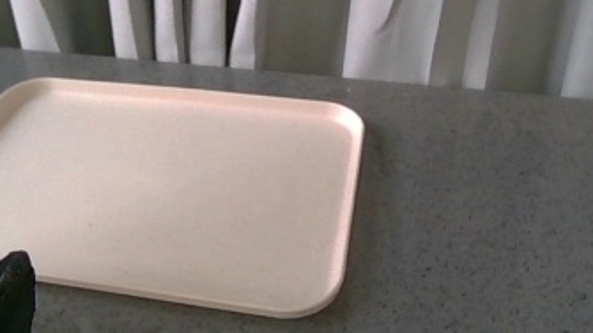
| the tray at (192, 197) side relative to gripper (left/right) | Left |
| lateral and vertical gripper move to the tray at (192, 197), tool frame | Left: 6.4 centimetres / down: 22.9 centimetres |
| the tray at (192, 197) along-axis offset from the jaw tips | 32.8 centimetres |
